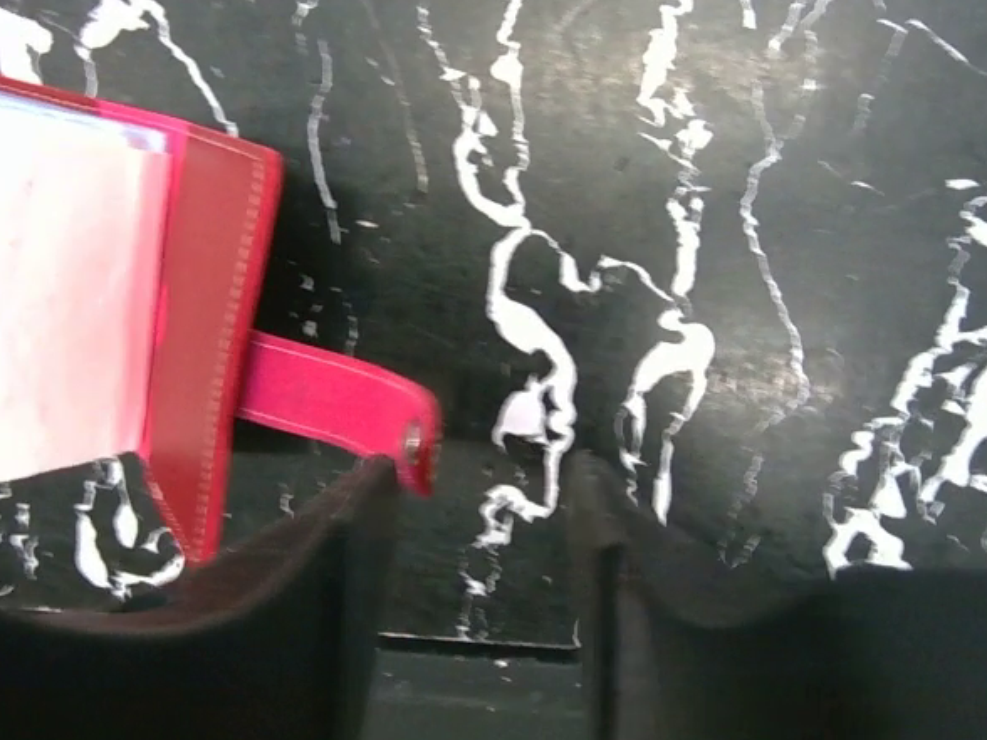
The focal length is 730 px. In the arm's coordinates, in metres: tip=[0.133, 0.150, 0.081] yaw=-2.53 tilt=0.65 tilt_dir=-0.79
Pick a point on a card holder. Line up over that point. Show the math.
Card holder: pixel (88, 210)
Spot straight below the gripper: (517, 390)
Gap right in the image ≈ -0.108 m
Gap up in the image ≈ 0.054 m
Image right, in the arm's axes = (cos(yaw), sin(yaw)) = (cos(-2.53), sin(-2.53)) = (-0.819, -0.574)
Image up, in the arm's axes = (-sin(yaw), cos(yaw)) = (0.574, -0.819)
Move = gap right × image right + gap up × image up = -0.108 × (-0.819, -0.574) + 0.054 × (0.574, -0.819) = (0.119, 0.018) m
New position = tip + move = (0.133, 0.150) + (0.119, 0.018) = (0.252, 0.168) m
Distance to move = √(0.119² + 0.018²) = 0.120 m
Lined up before the move (within 0.02 m)? 0.120 ≥ 0.02, so no
